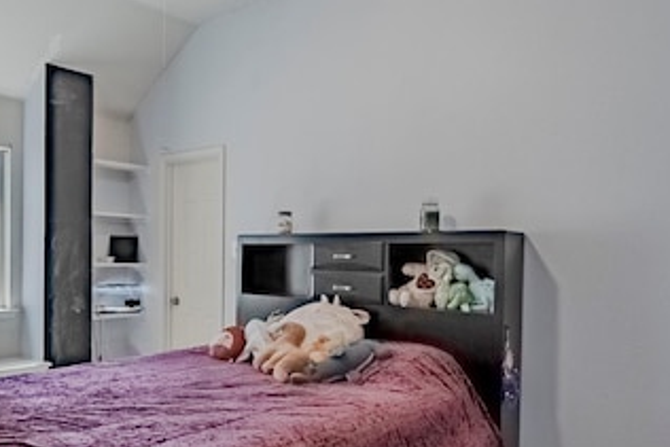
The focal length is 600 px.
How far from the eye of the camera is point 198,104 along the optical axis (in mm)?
4556

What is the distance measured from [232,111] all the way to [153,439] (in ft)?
9.87

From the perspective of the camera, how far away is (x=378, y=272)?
3350mm

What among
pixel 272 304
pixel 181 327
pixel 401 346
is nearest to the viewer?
pixel 401 346

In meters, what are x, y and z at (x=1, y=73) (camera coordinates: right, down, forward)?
(-2.36, -1.07, 3.95)

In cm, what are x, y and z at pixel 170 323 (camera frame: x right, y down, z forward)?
(-135, 81, 469)

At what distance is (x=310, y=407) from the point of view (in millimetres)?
2151

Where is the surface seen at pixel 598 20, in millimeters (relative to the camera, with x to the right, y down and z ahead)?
(1124, -889, 3023)

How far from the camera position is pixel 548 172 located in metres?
3.10

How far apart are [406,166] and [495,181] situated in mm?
501

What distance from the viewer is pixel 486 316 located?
2.96 metres

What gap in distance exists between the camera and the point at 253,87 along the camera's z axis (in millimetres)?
4223

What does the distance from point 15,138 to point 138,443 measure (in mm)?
3433

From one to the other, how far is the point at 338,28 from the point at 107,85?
6.50ft

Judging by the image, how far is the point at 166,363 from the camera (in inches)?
114

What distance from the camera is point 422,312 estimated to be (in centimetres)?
316

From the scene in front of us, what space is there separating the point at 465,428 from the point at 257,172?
225cm

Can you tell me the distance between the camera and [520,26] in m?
3.22

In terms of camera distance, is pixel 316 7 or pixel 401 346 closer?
pixel 401 346

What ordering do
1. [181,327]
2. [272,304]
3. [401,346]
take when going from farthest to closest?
[181,327] → [272,304] → [401,346]

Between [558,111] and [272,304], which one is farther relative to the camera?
[272,304]

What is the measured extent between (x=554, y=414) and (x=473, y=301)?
0.63 metres

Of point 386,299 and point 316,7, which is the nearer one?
point 386,299
